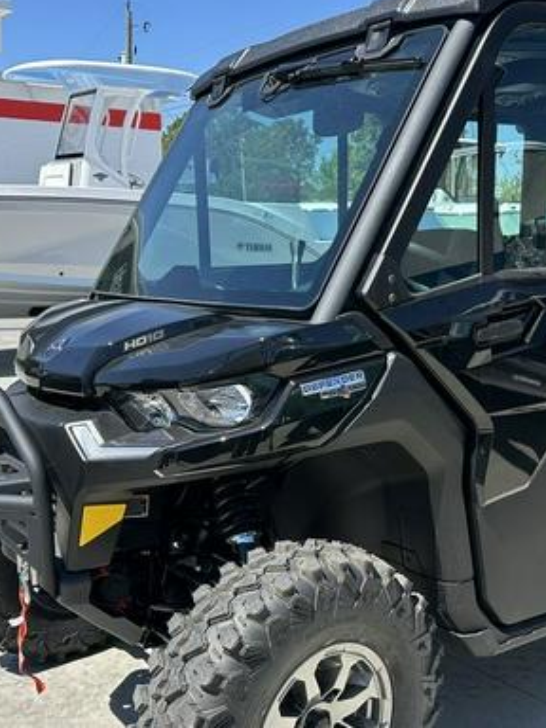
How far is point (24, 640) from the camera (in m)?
2.745
